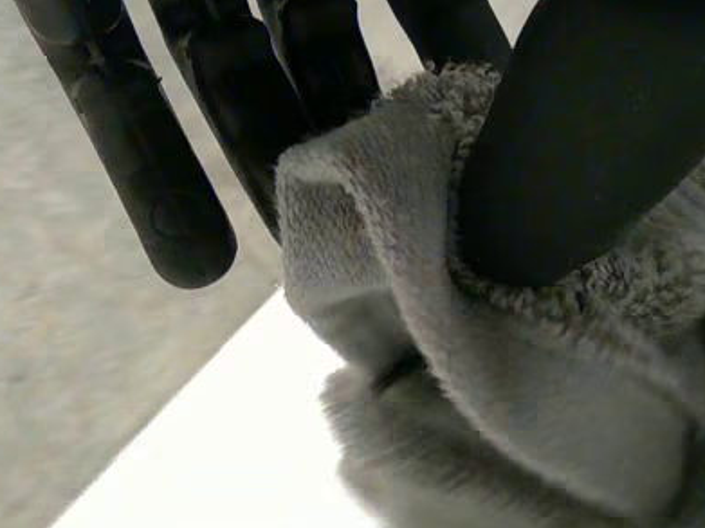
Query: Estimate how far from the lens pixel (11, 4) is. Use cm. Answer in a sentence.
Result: I'd estimate 57.2 centimetres.
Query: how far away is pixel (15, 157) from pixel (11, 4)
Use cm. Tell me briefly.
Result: Just about 12.2 centimetres.
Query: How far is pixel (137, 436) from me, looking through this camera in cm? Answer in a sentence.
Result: It's 58.6 centimetres away.
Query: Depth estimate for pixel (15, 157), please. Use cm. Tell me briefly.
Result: About 56.9 centimetres.
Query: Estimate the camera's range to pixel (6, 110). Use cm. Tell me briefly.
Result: Maybe 56.8 centimetres.
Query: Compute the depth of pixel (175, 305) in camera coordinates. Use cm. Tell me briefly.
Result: Roughly 61.2 centimetres from the viewpoint.
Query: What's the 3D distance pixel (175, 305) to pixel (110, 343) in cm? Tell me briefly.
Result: Looks like 6.0 centimetres.
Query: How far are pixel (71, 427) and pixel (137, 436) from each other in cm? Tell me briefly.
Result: approx 5.1 centimetres
